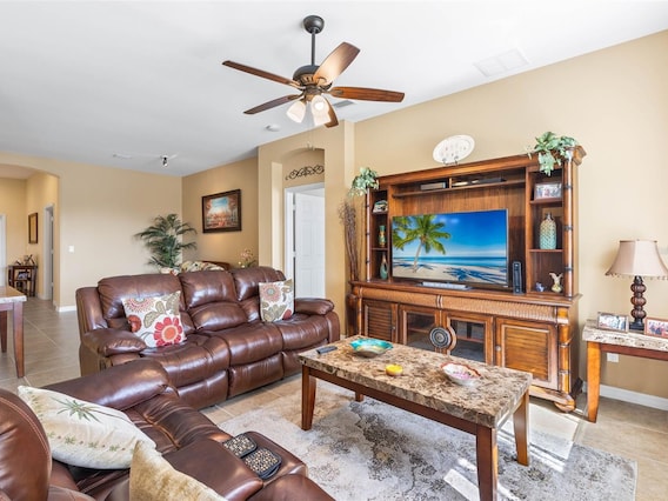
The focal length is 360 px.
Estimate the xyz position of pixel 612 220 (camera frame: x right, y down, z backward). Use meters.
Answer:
(2.20, -0.24, -2.96)

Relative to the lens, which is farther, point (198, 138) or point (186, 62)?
point (198, 138)

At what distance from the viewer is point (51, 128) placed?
180 inches

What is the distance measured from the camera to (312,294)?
19.6 ft

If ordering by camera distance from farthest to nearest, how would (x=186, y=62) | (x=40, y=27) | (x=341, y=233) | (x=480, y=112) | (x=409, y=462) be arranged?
(x=341, y=233)
(x=480, y=112)
(x=186, y=62)
(x=40, y=27)
(x=409, y=462)

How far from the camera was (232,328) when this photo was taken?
3.16m

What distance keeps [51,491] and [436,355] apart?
2.09 metres

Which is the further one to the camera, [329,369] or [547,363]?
[547,363]

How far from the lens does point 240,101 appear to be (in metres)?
3.82

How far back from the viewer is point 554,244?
9.90 feet

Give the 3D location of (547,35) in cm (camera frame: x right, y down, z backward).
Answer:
(159, -160, -276)

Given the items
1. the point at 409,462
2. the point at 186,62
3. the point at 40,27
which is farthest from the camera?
the point at 186,62

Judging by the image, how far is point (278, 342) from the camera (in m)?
3.03

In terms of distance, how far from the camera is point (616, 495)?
5.99ft

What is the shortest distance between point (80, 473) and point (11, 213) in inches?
388

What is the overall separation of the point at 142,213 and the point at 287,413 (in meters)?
6.31

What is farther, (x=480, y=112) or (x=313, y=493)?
(x=480, y=112)

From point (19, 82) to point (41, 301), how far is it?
5752 mm

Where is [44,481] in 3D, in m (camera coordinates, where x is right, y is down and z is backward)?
(-0.58, 0.46, -0.70)

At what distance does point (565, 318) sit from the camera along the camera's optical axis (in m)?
2.69

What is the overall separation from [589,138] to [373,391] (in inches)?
107

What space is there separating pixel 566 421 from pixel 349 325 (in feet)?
7.32

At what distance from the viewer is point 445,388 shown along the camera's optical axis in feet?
6.12
